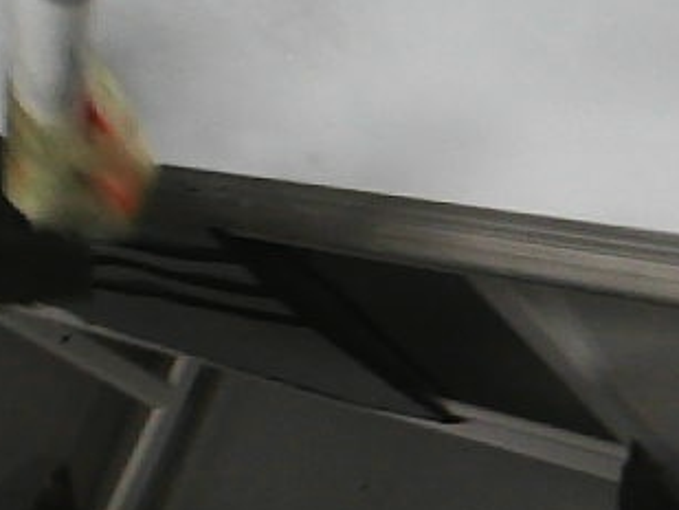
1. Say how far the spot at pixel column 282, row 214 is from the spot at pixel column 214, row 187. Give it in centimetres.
3.2 cm
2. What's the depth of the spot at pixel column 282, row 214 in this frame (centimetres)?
35.4 cm
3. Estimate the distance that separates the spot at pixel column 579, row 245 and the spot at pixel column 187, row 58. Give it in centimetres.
14.5 cm
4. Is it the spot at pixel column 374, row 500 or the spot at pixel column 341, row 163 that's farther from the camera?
the spot at pixel column 374, row 500
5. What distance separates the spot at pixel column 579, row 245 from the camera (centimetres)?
28.9 cm
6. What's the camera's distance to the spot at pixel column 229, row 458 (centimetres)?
142.9 cm
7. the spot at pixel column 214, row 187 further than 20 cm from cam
yes
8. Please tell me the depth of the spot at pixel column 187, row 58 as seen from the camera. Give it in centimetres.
35.3 cm
